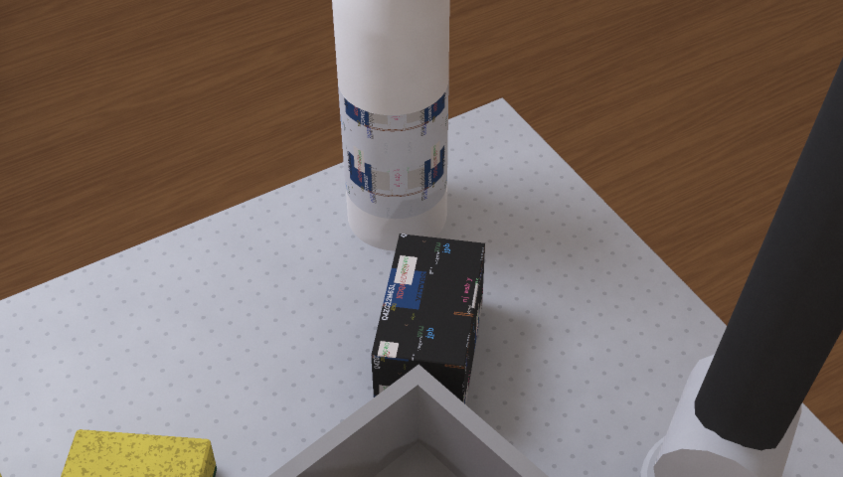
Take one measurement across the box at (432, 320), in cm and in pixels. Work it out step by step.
Actual size ≈ 7.3 cm
Edges: (381, 312), (477, 327)
Apparent size = √((477 − 381)² + (327 − 312)²) = 97 px
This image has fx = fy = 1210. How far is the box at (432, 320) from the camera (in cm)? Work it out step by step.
Depth = focal length × actual size ÷ apparent size = 1210 × 7.3 ÷ 97 = 91.1 cm
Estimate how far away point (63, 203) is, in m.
1.993
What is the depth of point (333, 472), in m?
0.841
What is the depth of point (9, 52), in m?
2.263
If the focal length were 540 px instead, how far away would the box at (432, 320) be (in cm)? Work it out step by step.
Depth = focal length × actual size ÷ apparent size = 540 × 7.3 ÷ 97 = 40.6 cm
